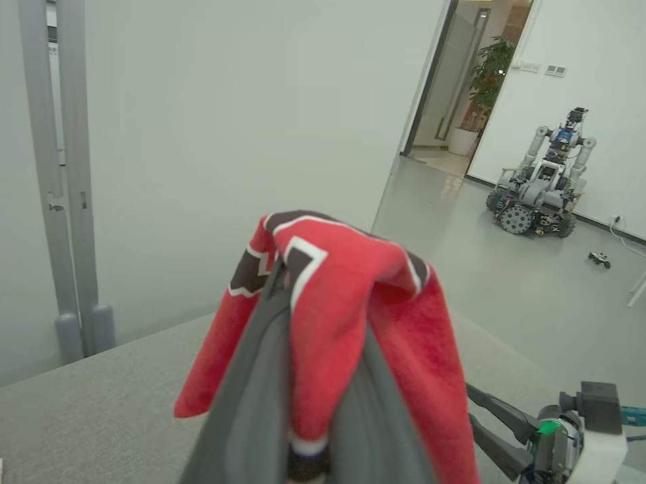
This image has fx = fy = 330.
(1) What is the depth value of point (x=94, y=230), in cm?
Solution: 59.6 centimeters
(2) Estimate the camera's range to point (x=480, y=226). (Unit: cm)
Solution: 273.0 centimeters
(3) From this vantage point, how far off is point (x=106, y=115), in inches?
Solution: 20.6 inches
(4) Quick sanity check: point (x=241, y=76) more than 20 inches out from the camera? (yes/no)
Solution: yes
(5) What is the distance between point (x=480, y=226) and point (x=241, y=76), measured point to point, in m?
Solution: 2.520 meters
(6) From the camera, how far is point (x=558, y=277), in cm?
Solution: 214.8 centimeters
